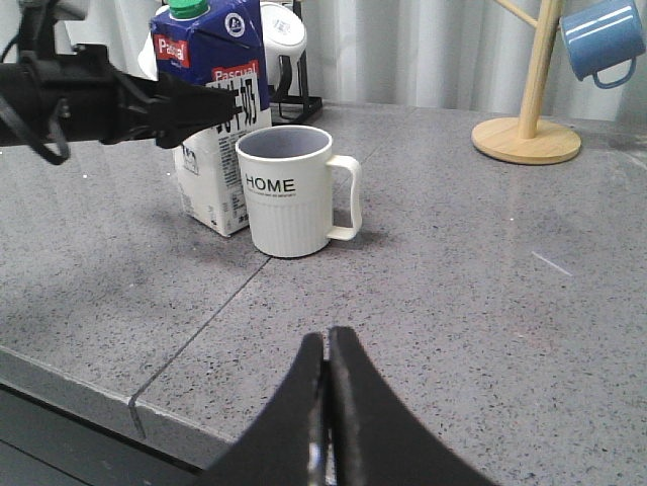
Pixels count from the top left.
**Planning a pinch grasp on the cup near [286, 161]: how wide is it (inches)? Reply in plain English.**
The physical width of the cup near [286, 161] comes out to 3.9 inches.

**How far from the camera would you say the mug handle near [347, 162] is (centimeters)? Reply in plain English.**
The mug handle near [347, 162] has a depth from the camera of 41.0 centimeters.

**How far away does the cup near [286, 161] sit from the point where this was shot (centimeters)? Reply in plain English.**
Along the camera's viewing axis, the cup near [286, 161] is 39.1 centimeters out.

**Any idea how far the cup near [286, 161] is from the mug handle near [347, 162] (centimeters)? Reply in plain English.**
The straight-line distance between the cup near [286, 161] and the mug handle near [347, 162] is 5.2 centimeters.

